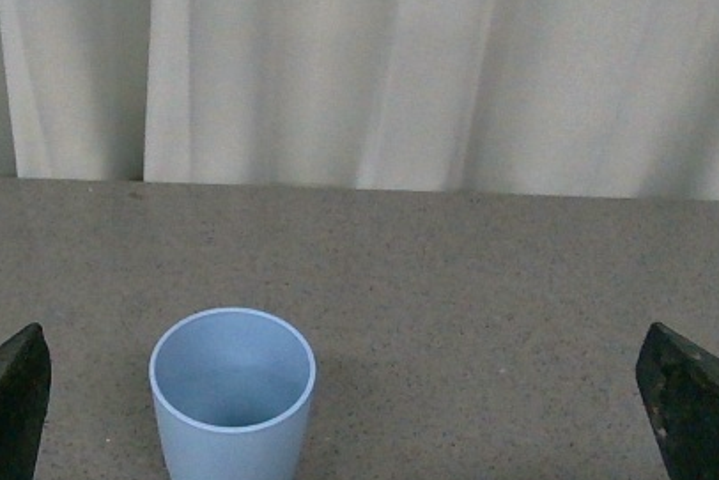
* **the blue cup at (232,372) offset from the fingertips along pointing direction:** 20.7 centimetres
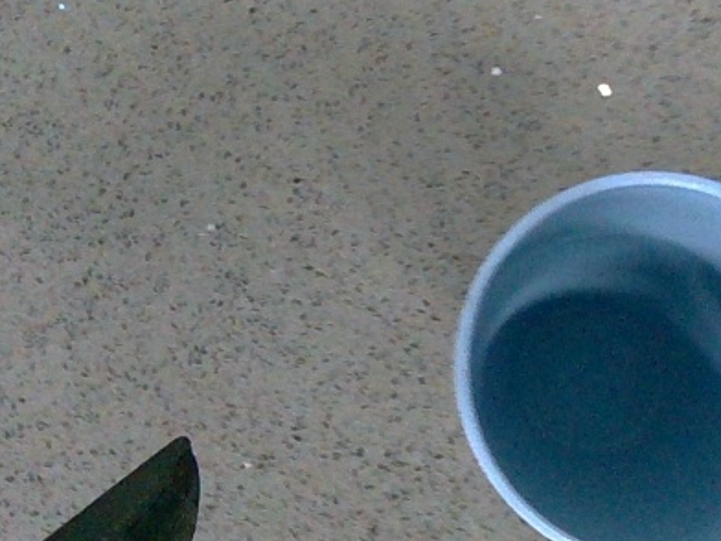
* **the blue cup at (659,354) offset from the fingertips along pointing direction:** 12.0 centimetres
